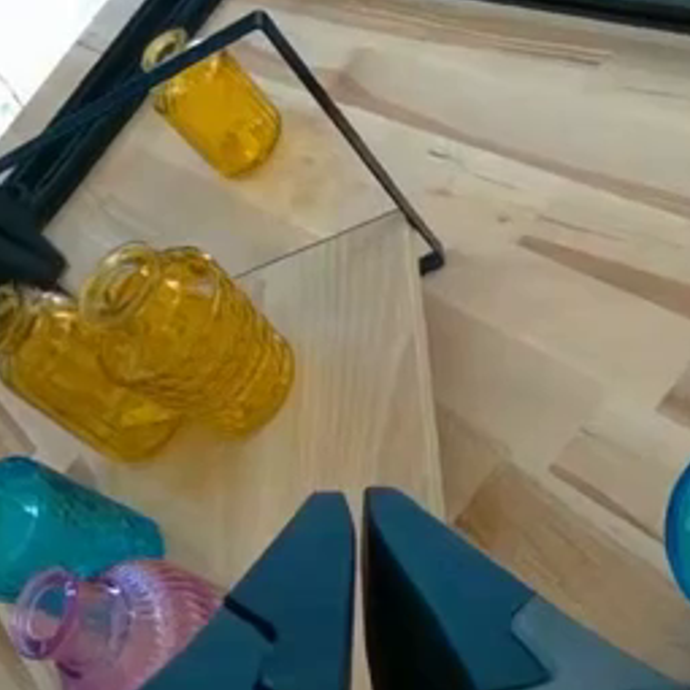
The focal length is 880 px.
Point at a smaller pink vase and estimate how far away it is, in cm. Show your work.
Position in the image: (109, 623)
Endpoints: (57, 663), (160, 560)
Apparent size = √((160 - 57)² + (663 - 560)²) = 146 px
Physical size ≈ 4.8 cm
Distance from the camera = focal length × physical size / apparent size = 880 × 4.8 / 146 = 28.9 cm
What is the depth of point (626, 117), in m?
0.452
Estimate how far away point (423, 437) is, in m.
0.382
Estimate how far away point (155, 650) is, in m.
0.293
